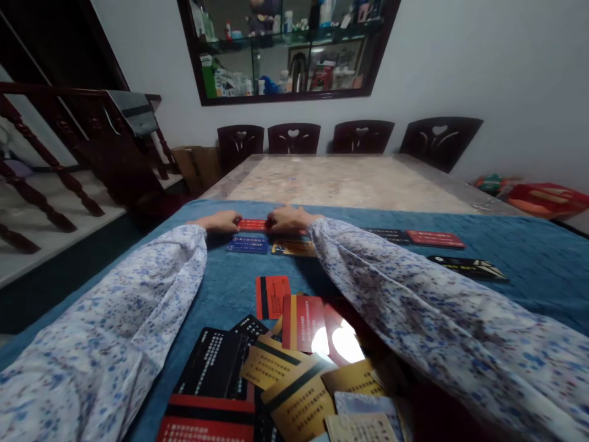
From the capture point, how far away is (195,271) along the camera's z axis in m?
0.260

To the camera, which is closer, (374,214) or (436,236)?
(436,236)

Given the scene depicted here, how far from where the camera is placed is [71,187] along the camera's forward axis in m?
0.842

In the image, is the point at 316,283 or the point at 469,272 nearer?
the point at 316,283

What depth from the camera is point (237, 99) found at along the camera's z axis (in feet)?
4.962

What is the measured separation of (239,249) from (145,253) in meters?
0.190

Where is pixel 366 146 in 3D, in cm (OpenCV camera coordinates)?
(54.7, -77.8, 168.4)

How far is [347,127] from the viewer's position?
64.43 inches

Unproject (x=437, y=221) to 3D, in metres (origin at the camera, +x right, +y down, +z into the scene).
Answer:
(0.344, 0.003, 0.566)

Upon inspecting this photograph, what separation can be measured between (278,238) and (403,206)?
0.422 m

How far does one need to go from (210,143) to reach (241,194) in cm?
148.8

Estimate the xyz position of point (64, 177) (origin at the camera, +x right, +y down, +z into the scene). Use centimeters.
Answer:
(-122.3, -30.8, 79.9)

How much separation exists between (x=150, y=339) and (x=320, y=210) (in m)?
0.495

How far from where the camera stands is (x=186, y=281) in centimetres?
24.4

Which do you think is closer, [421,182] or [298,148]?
[421,182]

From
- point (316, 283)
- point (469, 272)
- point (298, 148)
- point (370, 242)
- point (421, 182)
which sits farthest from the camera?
point (298, 148)

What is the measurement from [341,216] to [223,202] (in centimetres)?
34.5

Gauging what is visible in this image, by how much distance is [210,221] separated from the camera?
33.8cm

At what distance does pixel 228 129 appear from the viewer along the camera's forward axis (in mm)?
1567

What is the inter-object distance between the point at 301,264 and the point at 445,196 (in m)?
0.613

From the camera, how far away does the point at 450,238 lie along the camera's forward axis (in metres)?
0.484

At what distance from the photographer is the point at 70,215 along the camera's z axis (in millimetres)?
1129

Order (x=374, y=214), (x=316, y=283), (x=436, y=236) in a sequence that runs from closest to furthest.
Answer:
(x=316, y=283)
(x=436, y=236)
(x=374, y=214)
